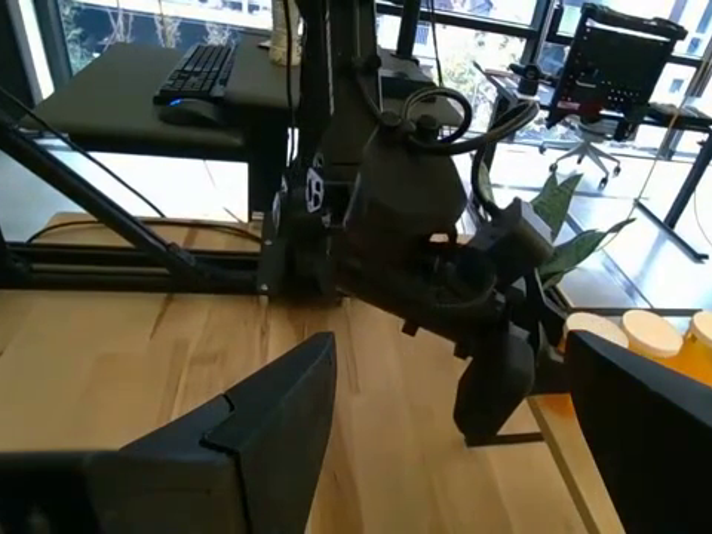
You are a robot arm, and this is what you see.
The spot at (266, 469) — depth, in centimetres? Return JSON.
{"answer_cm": 6.9}
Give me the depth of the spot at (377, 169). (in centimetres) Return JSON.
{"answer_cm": 31.2}
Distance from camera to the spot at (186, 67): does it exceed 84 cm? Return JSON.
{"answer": true}
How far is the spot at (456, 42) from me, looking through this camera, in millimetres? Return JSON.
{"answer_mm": 3342}
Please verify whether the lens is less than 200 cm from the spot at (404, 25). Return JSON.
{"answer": true}
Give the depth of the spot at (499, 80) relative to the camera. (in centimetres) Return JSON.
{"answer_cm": 231.9}
